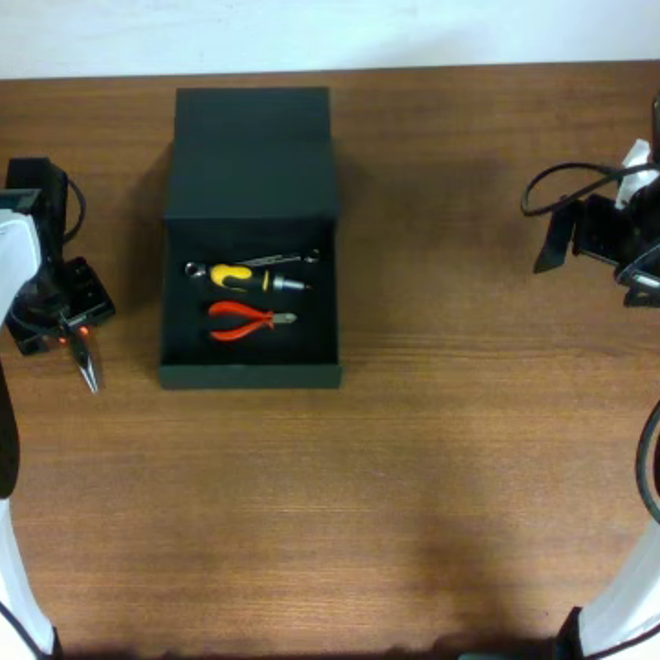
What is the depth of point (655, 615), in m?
0.609
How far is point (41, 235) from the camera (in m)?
0.717
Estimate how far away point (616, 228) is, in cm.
75.2
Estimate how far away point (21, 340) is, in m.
0.860
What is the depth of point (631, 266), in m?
0.759
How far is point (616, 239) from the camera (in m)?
0.753
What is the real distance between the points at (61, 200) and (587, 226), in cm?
49.9
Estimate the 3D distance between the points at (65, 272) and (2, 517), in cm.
28.8
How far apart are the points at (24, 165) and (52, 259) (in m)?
0.098
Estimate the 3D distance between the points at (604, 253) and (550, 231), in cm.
5.3
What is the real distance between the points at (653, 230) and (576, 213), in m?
0.095
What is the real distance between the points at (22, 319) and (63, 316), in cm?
4.5
